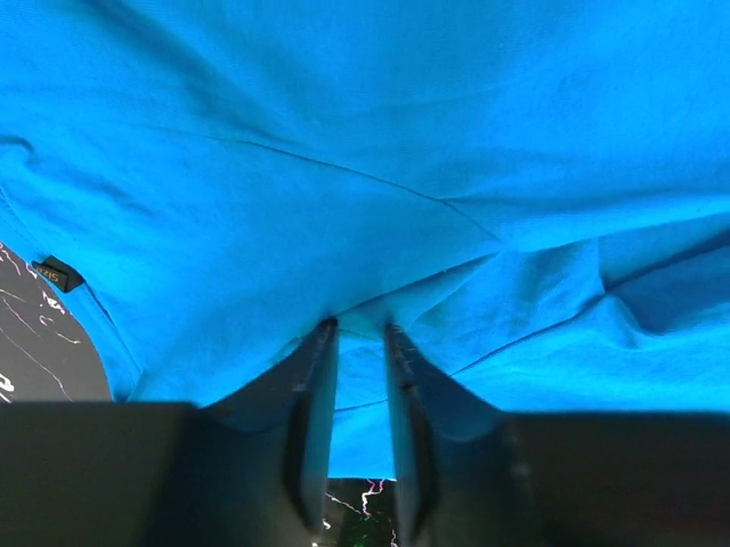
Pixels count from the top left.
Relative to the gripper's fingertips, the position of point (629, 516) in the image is lower.
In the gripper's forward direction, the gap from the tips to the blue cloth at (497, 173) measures 16 mm.
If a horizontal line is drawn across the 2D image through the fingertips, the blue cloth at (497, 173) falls above it.
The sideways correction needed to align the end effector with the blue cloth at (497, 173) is 37 mm right.
